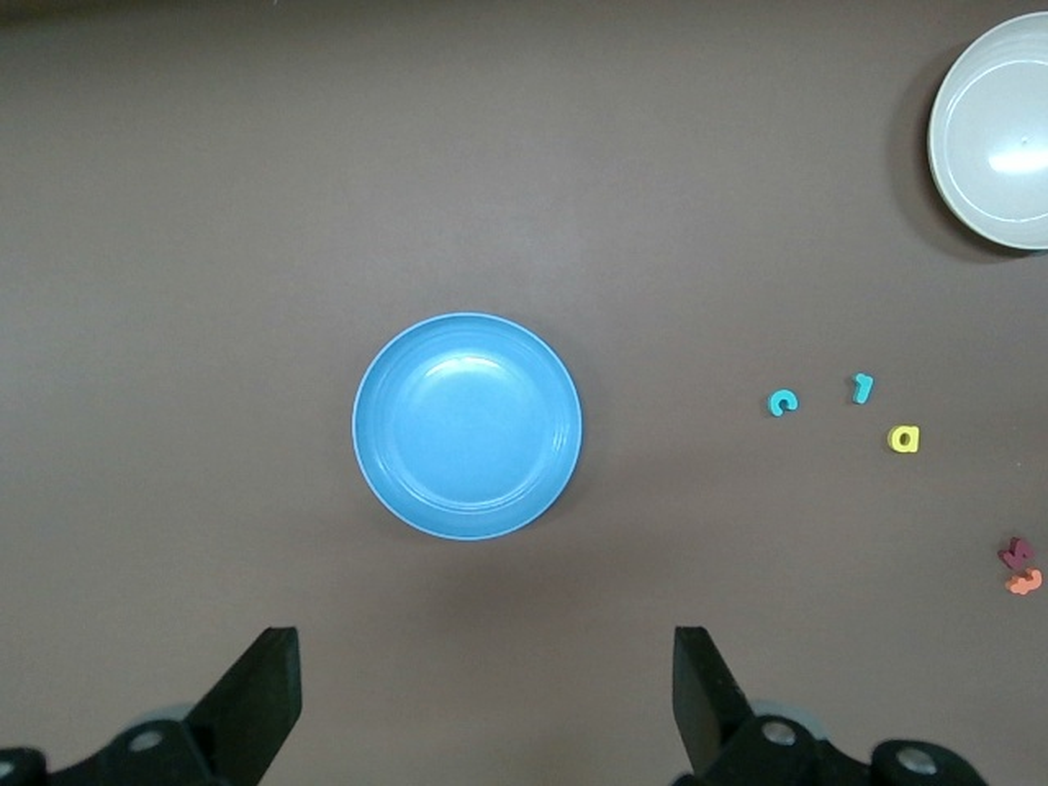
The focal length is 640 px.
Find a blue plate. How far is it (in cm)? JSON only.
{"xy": [467, 413], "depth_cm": 56.8}
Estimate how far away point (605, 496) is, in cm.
58.1
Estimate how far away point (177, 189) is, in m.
0.55
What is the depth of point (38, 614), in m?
0.58
